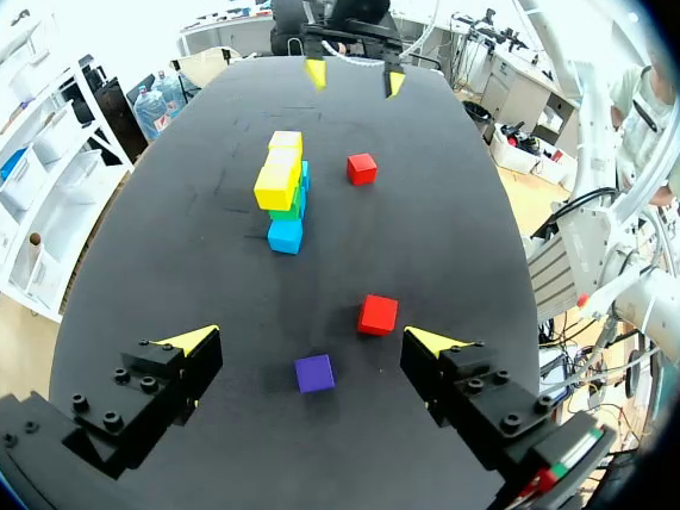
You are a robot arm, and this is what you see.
Please compute the straight-line distance between the red cube at 379,310 and the yellow cube at 273,188. Report lengths in cm.
Answer:
Around 14.6 centimetres.
Determine whether the blue cube at 284,236 is wider than 2 centimetres. (Y/N)
Answer:
Y.
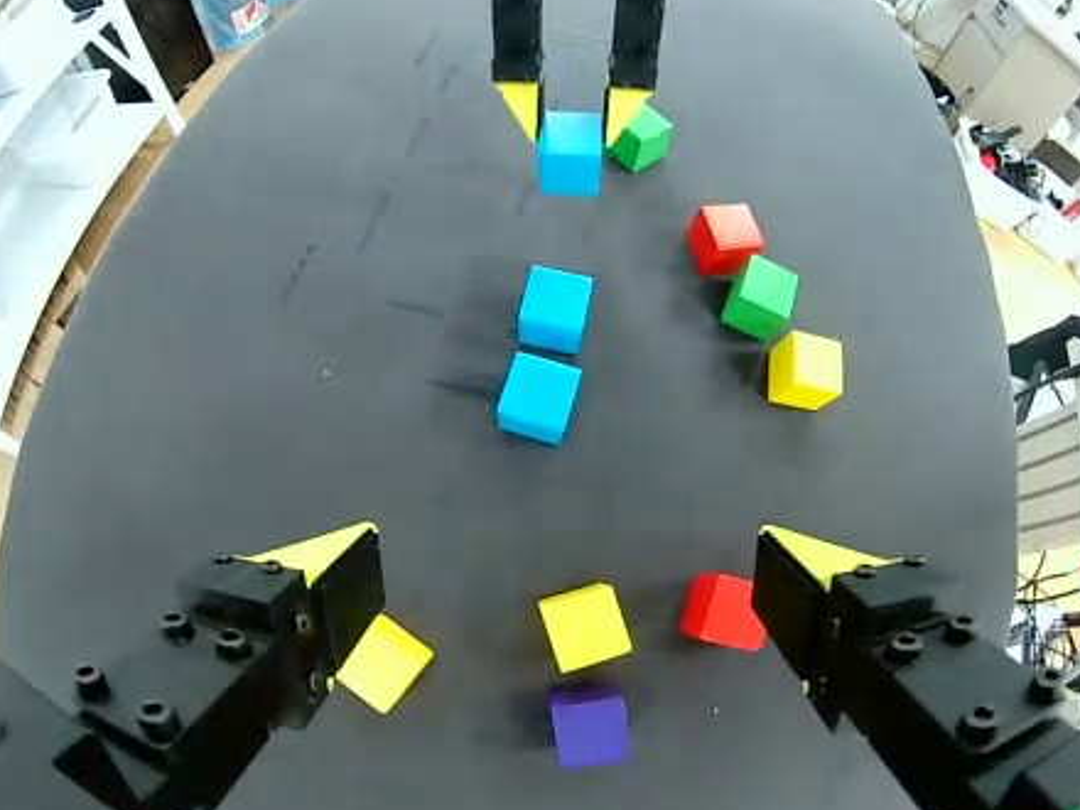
Please compute the straight-line distance between the yellow cube at 582,617 and the blue cube at 538,384. Report lengths in cm.
Answer:
Around 10.2 centimetres.
